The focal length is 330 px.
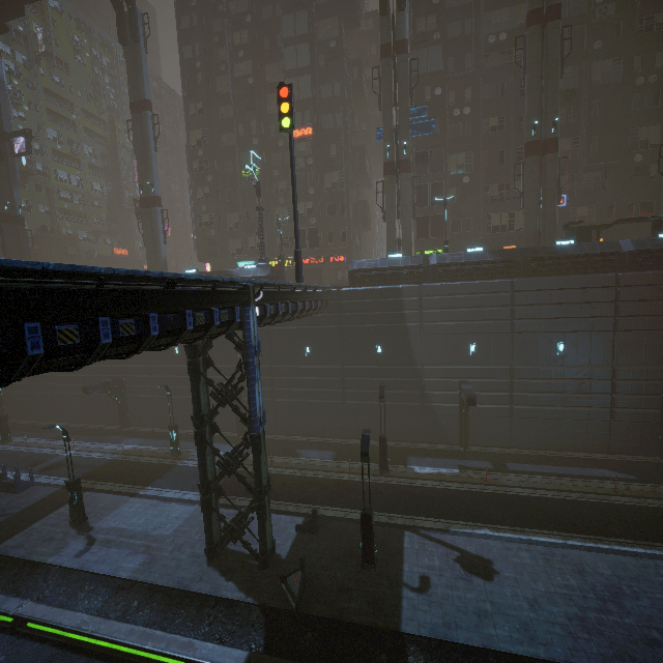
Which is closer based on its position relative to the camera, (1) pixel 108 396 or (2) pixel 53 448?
(2) pixel 53 448

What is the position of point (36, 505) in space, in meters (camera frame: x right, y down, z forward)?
(-17.41, 10.25, 19.58)

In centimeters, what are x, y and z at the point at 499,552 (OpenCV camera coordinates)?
(730, 959, 1437)

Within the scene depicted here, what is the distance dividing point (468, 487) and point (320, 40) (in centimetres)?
4283

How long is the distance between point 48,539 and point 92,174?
64.6 meters

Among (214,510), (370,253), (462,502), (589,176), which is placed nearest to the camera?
(214,510)

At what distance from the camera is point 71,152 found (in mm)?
54969

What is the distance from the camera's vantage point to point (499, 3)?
98.7 ft

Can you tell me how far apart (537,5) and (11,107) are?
6254 centimetres

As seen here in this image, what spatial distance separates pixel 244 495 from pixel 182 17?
4818cm

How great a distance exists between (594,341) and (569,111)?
76.2 feet

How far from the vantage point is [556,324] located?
22.0m

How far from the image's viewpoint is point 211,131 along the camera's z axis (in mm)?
37062

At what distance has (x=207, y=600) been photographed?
42.6 feet

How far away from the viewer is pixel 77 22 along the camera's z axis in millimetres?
56562

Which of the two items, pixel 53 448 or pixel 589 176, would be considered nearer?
pixel 53 448

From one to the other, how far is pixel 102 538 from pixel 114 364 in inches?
755

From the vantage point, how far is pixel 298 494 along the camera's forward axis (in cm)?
1933

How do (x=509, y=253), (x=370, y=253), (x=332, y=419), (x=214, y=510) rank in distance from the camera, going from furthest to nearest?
1. (x=370, y=253)
2. (x=332, y=419)
3. (x=509, y=253)
4. (x=214, y=510)

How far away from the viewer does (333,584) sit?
43.2 feet

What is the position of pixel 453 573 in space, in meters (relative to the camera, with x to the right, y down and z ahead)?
(4.93, 9.80, 13.43)

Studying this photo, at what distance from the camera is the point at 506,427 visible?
23.7 metres

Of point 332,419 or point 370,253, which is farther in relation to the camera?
point 370,253
